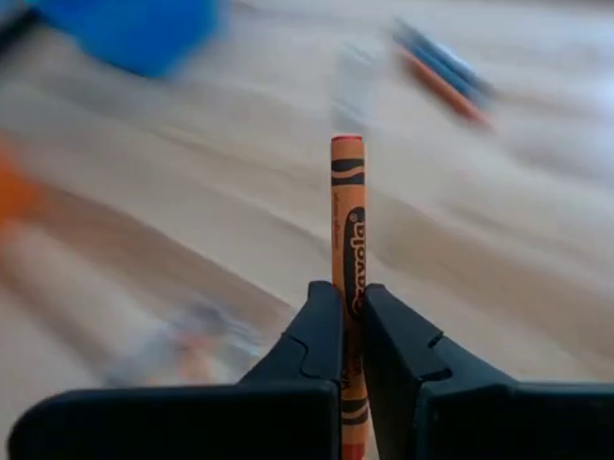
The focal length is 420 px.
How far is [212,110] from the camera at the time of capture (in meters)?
0.334

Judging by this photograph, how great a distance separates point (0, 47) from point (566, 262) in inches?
23.15

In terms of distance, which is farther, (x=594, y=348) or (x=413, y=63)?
(x=413, y=63)

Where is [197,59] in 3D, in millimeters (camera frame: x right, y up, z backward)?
(-100, 156, -379)

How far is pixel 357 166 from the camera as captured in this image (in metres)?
0.099

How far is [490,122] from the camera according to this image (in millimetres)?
258

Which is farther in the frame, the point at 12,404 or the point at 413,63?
the point at 413,63

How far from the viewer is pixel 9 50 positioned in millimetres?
474

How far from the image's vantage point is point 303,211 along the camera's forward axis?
257 millimetres

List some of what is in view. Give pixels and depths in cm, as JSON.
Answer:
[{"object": "orange crayon", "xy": [347, 243], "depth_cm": 9.7}]

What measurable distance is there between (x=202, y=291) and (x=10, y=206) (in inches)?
7.36

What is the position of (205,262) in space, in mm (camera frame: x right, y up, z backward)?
(-62, -20, -254)

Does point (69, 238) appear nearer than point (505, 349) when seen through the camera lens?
No

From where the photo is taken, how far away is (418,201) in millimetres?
241

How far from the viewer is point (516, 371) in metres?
0.180

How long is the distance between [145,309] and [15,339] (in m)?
0.088

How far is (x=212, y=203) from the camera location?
0.279 metres

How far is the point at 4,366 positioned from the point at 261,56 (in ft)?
0.958
